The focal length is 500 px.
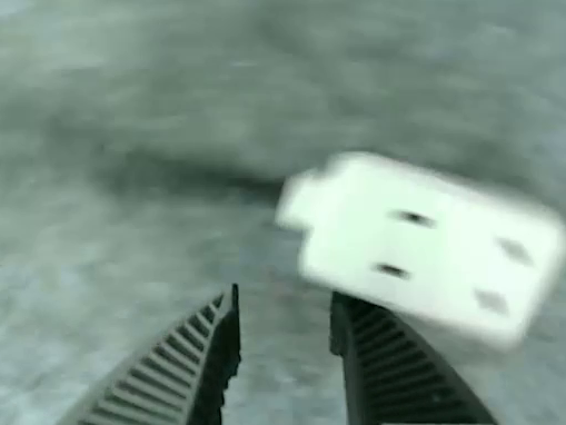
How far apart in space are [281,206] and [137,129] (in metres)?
0.036

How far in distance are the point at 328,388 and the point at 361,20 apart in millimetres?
99

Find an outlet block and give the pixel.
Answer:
(426, 245)

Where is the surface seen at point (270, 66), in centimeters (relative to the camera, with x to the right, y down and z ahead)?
(-0.2, -2.9, 9.9)

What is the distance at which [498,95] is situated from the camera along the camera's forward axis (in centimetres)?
10.2

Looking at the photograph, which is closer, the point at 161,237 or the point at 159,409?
the point at 159,409

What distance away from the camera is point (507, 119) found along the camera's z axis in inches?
4.11

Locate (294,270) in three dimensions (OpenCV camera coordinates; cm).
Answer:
(0.3, 1.4, 12.4)

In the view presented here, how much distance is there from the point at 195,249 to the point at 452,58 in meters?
0.070

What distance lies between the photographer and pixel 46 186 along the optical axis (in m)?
0.114

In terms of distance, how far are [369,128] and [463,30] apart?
0.025 meters

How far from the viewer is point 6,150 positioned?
0.363 feet

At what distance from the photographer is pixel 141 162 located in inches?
4.36

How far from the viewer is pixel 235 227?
0.387 ft

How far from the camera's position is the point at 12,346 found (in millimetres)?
139

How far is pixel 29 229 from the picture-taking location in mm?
120

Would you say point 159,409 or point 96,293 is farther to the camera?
point 96,293
